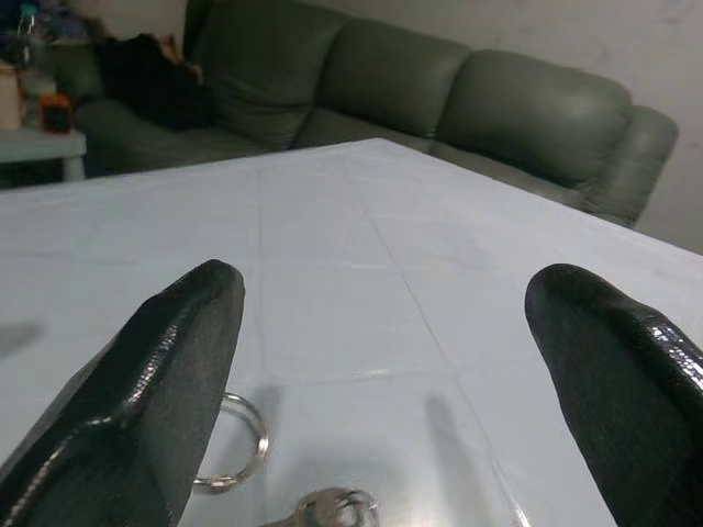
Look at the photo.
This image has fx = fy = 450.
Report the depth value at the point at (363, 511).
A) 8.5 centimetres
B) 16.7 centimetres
B)
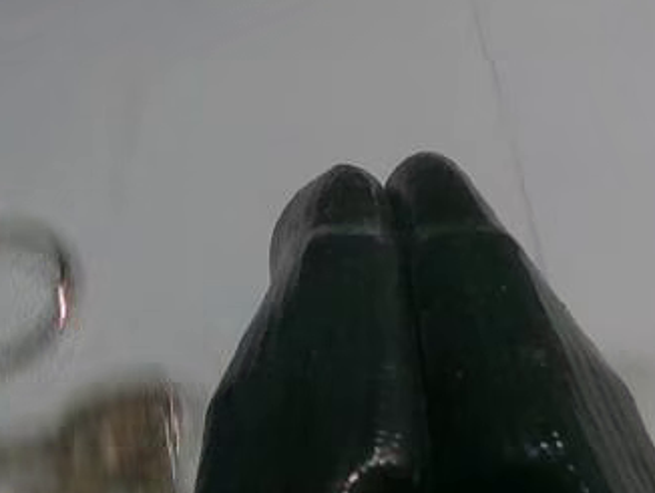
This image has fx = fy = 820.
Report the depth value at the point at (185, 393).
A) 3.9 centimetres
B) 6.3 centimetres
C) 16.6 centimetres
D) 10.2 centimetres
C)
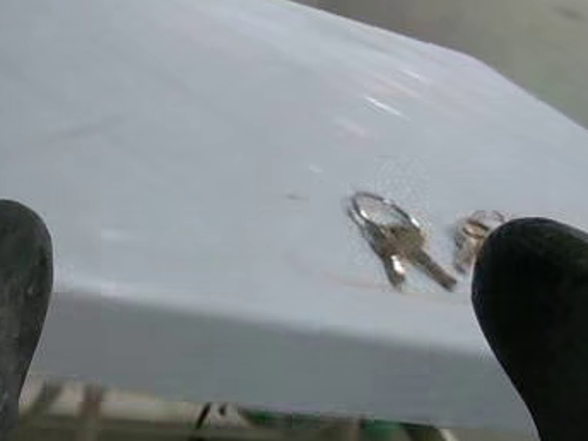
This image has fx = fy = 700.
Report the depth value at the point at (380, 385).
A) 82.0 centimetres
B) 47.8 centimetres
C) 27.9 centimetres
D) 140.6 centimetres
C)
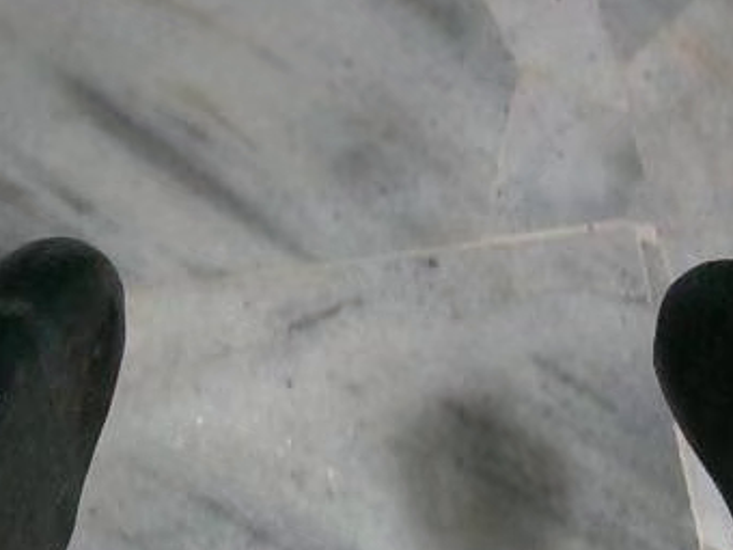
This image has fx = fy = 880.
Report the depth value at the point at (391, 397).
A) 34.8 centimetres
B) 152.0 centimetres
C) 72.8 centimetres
C)
